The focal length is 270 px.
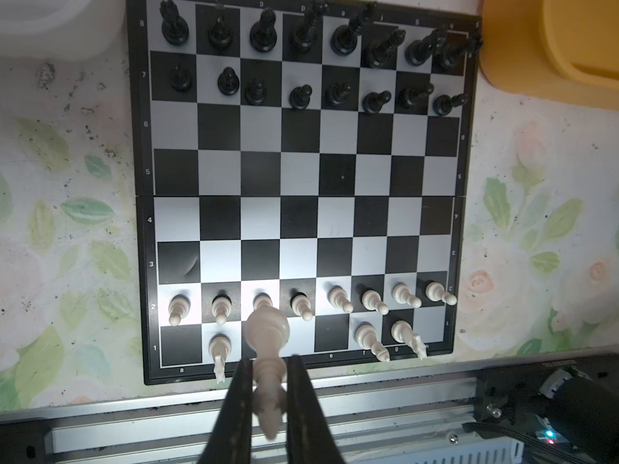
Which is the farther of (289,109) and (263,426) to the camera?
(289,109)

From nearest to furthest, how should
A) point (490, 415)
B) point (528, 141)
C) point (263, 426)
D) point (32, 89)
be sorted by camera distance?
point (263, 426) → point (32, 89) → point (528, 141) → point (490, 415)

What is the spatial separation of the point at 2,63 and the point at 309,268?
266mm

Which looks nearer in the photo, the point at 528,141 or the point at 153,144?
the point at 153,144

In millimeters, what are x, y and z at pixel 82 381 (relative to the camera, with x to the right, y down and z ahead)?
(-200, 123, 220)

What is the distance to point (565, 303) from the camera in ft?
1.149

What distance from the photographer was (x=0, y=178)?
16.9 centimetres

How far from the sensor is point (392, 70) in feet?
0.755

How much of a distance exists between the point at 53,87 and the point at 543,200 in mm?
454

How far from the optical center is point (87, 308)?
0.200 m

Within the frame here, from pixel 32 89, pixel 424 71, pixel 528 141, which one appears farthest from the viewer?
pixel 528 141

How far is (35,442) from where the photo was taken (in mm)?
208

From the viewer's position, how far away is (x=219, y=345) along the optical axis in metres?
0.211

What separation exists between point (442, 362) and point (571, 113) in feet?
0.883

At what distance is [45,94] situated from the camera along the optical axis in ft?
0.556

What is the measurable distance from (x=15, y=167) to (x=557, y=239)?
0.504 m

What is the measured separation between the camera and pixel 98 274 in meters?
0.199

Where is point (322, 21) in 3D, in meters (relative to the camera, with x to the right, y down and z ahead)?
(0.009, -0.152, 0.207)

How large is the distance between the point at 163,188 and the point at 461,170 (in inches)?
10.02

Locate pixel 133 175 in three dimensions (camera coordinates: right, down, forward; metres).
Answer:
(-0.138, -0.041, 0.196)

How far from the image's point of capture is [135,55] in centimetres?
17.1

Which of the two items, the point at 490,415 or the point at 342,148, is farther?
the point at 490,415

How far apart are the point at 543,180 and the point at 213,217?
1.089ft
